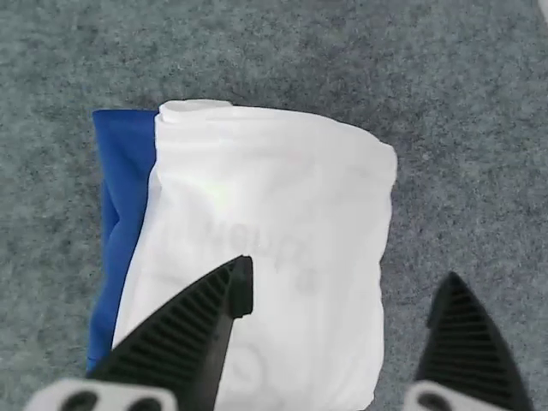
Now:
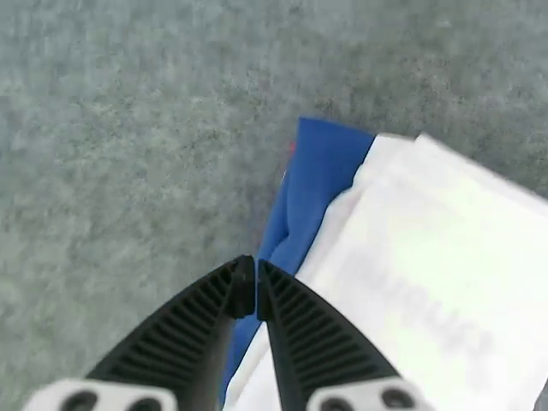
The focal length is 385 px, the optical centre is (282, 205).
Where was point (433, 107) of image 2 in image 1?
[236, 76]
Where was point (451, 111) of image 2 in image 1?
[253, 75]
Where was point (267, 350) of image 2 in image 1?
[125, 316]
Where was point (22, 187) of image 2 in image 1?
out of view
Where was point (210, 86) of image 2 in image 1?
[29, 111]
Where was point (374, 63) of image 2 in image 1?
[172, 54]
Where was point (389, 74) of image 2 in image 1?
[188, 59]
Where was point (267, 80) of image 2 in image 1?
[80, 92]
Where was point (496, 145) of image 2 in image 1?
[300, 92]
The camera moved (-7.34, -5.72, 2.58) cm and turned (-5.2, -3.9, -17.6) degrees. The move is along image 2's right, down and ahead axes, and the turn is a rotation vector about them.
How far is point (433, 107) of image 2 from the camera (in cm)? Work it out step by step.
Match in image 1: (236, 76)
Lens distortion: small
Without the rotation = (236, 76) rotated by (5.2, 3.9, 17.6) degrees = (309, 32)
Disparity in x = 309 - 433 = -124 px
Pixels from centre = 309 - 282 = 27 px
Depth = (focal length * move right - pixels from centre * move ahead) / disparity = (385 * (-7.34) - 27 * 2.58) / (-124) = (-2825.9 - 69.66) / (-124) = -2895.56 / (-124) = 23.4 cm
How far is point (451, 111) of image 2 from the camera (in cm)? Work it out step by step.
Match in image 1: (253, 75)
Lens distortion: small
Without the rotation = (253, 75) rotated by (5.2, 3.9, 17.6) degrees = (326, 36)
Disparity in x = 326 - 451 = -125 px
Pixels from centre = 326 - 282 = 44 px
Depth = (focal length * move right - pixels from centre * move ahead) / disparity = (385 * (-7.34) - 44 * 2.58) / (-125) = (-2825.9 - 113.52) / (-125) = -2939.42 / (-125) = 23.5 cm
